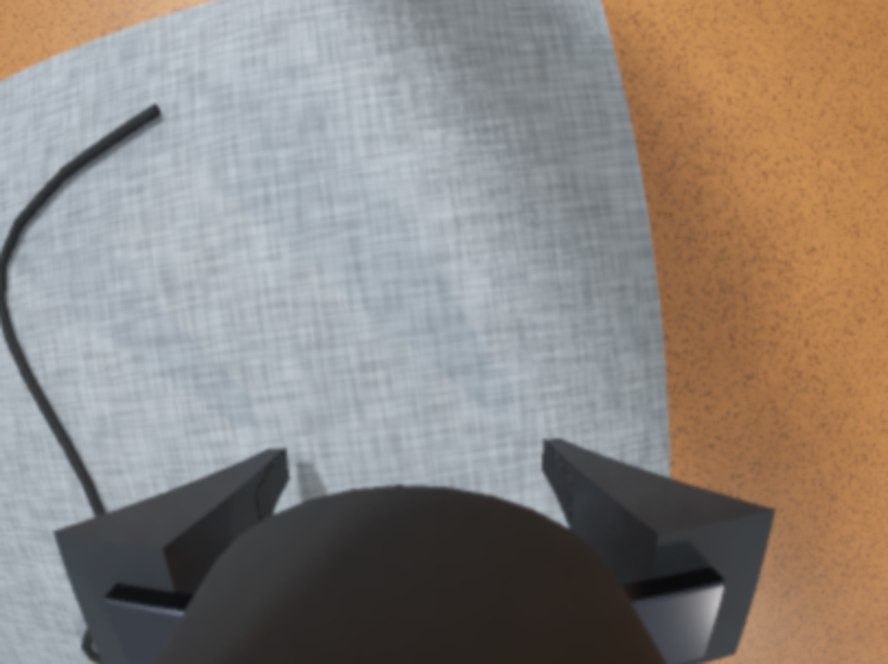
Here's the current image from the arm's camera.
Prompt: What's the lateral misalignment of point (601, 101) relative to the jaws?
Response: right by 0.064 m

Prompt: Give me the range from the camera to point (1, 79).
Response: 0.155 m

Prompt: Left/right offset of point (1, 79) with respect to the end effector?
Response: left by 0.179 m

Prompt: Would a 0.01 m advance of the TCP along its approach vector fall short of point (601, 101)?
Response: yes

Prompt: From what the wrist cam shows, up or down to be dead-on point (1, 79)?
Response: up

